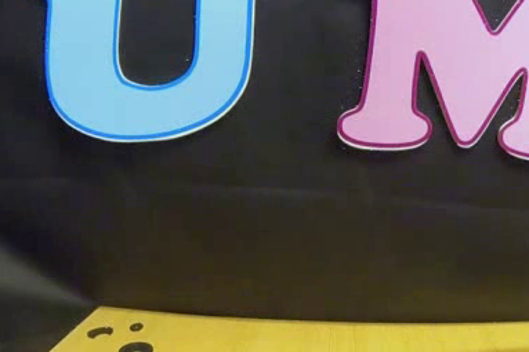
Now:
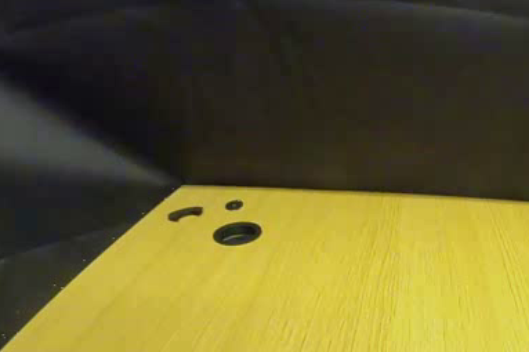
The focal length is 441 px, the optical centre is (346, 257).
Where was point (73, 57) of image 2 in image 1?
[13, 206]
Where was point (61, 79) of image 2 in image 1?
[5, 220]
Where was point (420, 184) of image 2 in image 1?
[270, 311]
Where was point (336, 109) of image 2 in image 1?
[200, 259]
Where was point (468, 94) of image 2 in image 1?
[295, 246]
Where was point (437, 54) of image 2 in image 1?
[267, 219]
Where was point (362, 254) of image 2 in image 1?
out of view
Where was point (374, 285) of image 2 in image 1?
out of view
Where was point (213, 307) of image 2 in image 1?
out of view
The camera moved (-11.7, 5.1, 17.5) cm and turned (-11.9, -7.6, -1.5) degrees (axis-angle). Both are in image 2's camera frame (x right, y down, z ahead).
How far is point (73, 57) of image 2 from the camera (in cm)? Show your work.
Same point in image 1: (13, 206)
Lens distortion: too large to triangulate
Depth by eye ≈ 40.6 cm
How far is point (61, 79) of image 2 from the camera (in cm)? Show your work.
Same point in image 1: (5, 220)
Lens distortion: too large to triangulate
Depth by eye ≈ 42.6 cm
